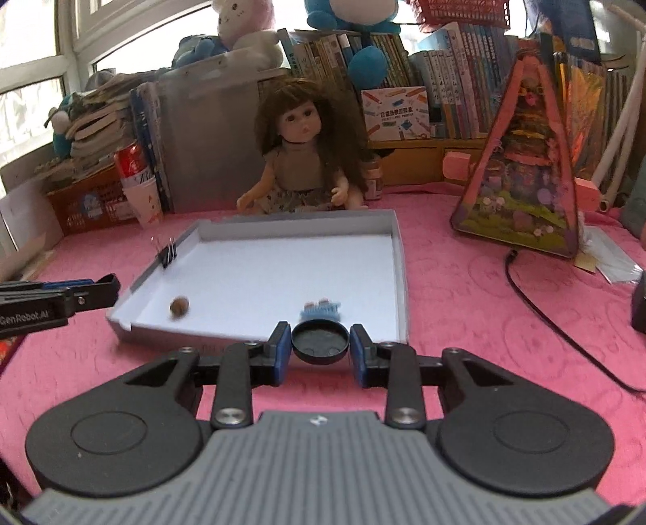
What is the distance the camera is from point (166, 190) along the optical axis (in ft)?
1.894

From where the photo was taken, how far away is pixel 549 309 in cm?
23.5

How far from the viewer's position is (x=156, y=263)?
35.7 cm

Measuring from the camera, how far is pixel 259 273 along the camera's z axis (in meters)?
0.359

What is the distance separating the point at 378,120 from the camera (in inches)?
19.09

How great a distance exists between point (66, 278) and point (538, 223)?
77.3cm

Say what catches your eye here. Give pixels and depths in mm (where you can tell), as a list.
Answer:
- black cable [536,307]
- brown nut [179,306]: 300 mm
- black binder clip [168,255]: 370 mm
- blue hair clip [321,310]: 274 mm

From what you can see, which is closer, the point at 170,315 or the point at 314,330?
the point at 314,330

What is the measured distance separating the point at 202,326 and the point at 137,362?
0.081 metres

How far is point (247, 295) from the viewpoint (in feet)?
1.064

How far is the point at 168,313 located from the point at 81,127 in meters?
0.562

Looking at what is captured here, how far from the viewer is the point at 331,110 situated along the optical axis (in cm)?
42.4

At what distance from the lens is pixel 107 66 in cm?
63.2

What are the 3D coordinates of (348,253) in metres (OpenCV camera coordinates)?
(0.036, -0.005, 0.370)

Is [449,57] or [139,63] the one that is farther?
[139,63]

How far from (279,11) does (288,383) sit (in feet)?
2.258

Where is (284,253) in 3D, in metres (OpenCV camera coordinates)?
(-0.044, -0.006, 0.390)

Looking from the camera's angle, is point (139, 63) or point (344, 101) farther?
point (139, 63)
